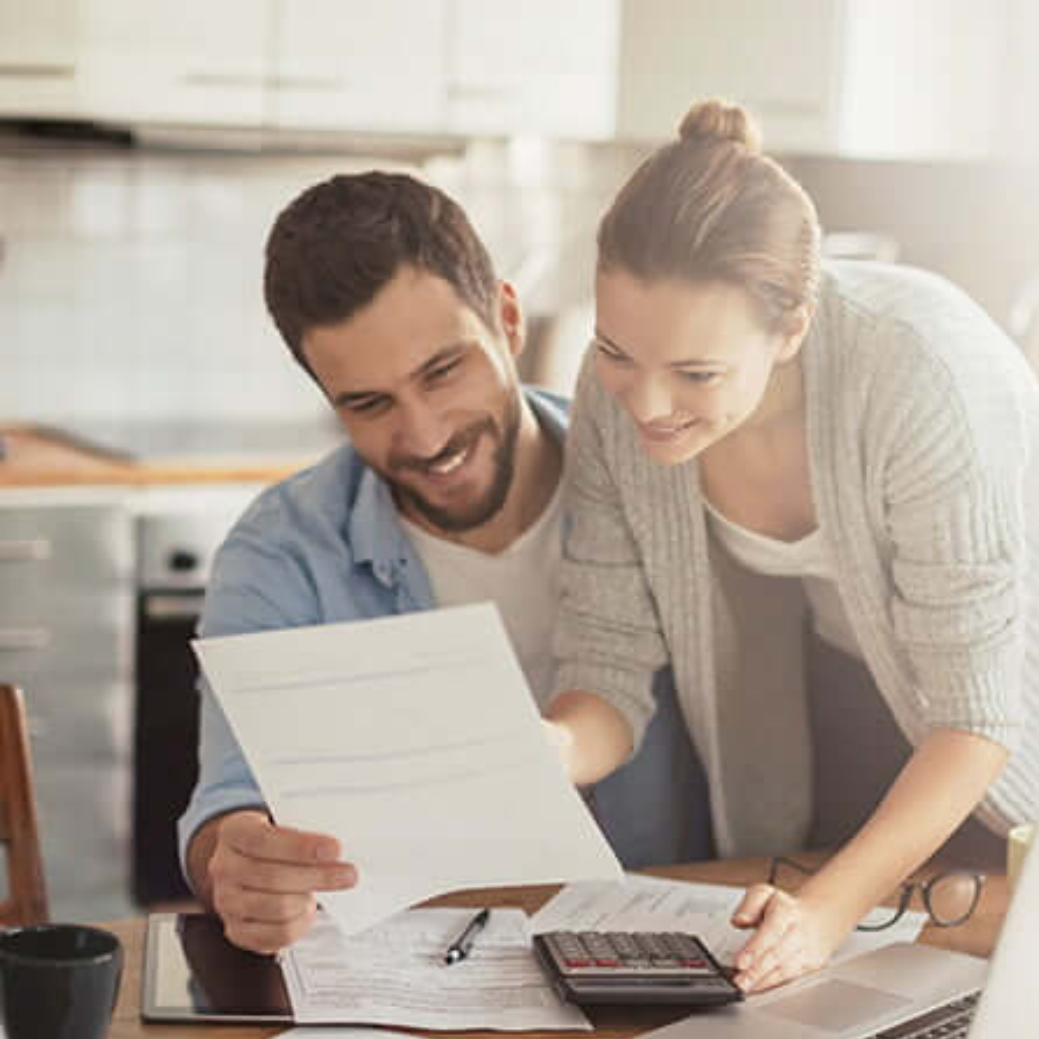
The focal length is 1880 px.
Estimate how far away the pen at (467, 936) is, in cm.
133.5
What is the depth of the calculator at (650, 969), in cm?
125.8
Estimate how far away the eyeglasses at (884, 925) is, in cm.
147.6
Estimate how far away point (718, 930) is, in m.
1.429
